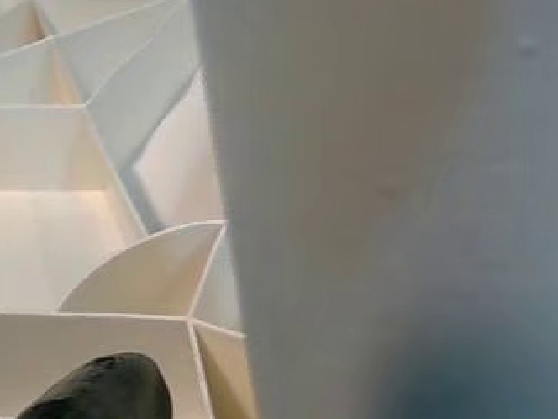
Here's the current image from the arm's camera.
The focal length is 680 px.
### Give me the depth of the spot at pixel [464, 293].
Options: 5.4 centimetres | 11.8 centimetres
5.4 centimetres

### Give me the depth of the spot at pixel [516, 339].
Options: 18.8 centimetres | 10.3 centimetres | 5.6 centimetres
5.6 centimetres

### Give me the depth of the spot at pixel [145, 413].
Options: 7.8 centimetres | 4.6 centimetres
7.8 centimetres

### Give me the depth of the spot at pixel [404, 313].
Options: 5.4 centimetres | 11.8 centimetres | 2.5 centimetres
5.4 centimetres

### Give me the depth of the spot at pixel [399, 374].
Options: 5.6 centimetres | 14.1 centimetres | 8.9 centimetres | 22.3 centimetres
5.6 centimetres

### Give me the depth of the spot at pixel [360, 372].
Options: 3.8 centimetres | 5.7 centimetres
5.7 centimetres

